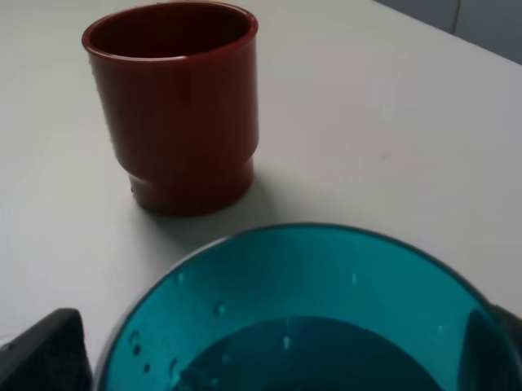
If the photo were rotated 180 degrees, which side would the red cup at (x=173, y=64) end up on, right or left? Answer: right
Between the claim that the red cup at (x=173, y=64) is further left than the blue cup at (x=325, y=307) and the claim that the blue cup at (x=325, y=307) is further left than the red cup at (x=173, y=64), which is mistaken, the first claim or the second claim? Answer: the second claim
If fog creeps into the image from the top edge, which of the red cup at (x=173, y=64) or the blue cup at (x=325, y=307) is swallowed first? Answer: the red cup
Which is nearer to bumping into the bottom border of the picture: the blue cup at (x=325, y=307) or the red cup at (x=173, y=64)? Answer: the blue cup
